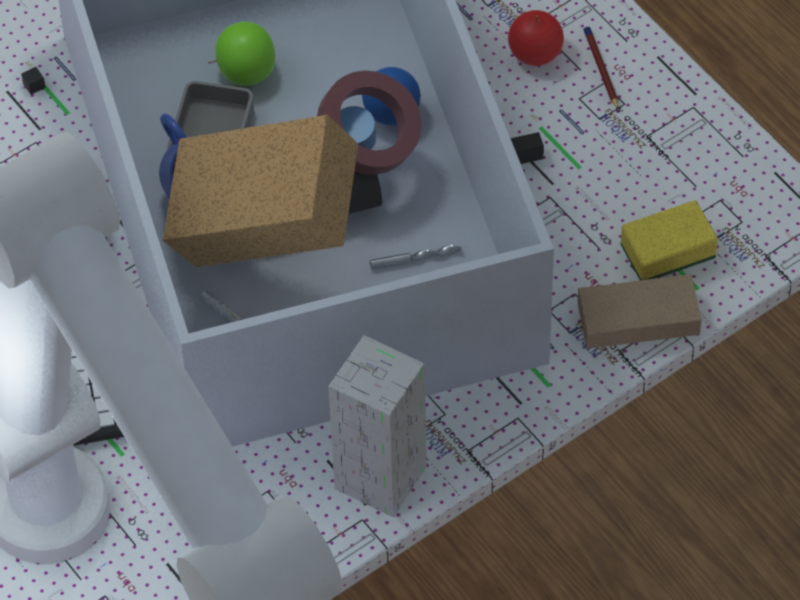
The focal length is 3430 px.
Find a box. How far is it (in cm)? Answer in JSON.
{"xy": [378, 425], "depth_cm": 349.9}
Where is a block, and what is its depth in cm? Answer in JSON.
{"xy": [528, 147], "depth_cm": 387.7}
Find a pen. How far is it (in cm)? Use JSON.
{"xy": [601, 66], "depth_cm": 396.2}
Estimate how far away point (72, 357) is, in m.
3.743
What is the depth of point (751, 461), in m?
4.615
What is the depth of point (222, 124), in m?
3.927
